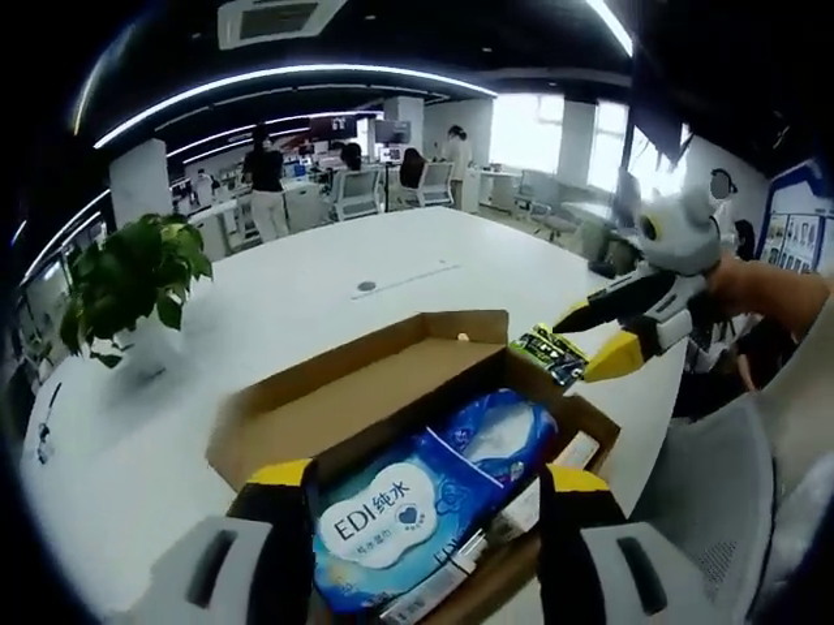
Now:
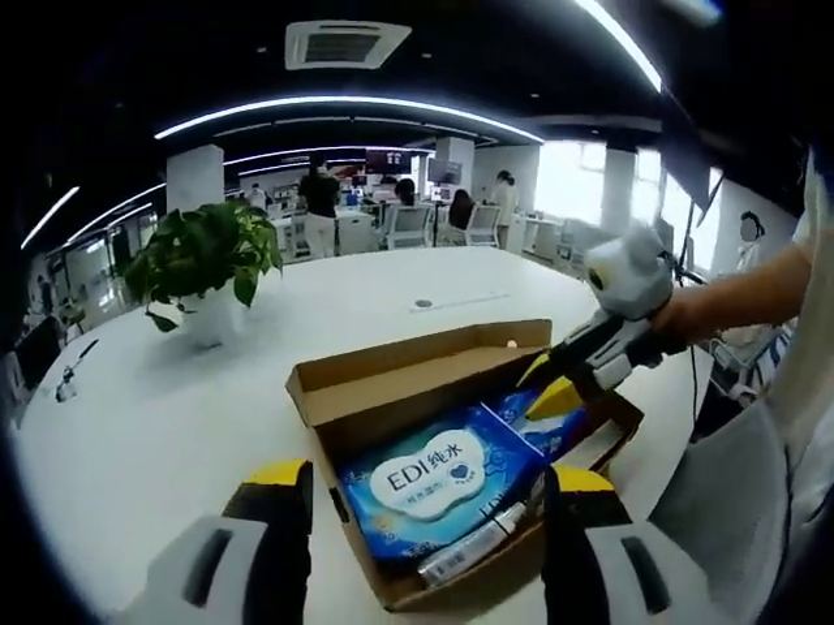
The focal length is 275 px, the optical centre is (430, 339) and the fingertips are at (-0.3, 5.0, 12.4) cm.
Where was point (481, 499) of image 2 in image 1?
[434, 544]
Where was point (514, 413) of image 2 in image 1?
[467, 434]
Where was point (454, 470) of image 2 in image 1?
[402, 513]
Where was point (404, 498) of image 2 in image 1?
[354, 548]
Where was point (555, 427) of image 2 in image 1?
[518, 448]
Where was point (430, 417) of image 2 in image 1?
[372, 451]
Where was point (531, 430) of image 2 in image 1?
[487, 455]
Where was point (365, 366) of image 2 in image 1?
[303, 382]
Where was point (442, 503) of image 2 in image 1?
[394, 551]
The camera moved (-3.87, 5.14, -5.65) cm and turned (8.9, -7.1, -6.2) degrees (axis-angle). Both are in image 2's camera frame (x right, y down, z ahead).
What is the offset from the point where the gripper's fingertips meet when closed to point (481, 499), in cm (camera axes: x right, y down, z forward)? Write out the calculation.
Same point in image 1: (434, 544)
Lens distortion: too large to triangulate
Estimated depth ≈ 20.1 cm
Right of the camera ≈ 4.3 cm
Down from the camera ≈ 13.5 cm
From the fingertips = (right, down, depth) - fingertips = (4.3, 13.5, 20.1) - (-0.3, 5.0, 12.4) = (4.6, 8.5, 7.7) cm
Between the fingers? no
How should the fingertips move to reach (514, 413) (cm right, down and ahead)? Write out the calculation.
Same point in image 1: (467, 434)
Lens distortion: small
Without the rotation = (467, 434) rotated by (-8.9, 7.1, 6.2) degrees = (492, 494)
Disparity in y = 494 - 413 = 81 px
Pixels from centre = 494 - 339 = 155 px
Depth = (focal length · move down - pixels from centre · move ahead) / disparity = (275 · 5.14 - 155 · (-5.65)) / 81 = (1413.5 - (-875.75)) / 81 = 2289.25 / 81 = 28.3 cm
Right of the camera ≈ 9.2 cm
Down from the camera ≈ 8.1 cm
From the fingertips = (right, down, depth) - fingertips = (9.2, 8.1, 28.3) - (-0.3, 5.0, 12.4) = (9.5, 3.1, 15.9) cm
Between the fingers? no
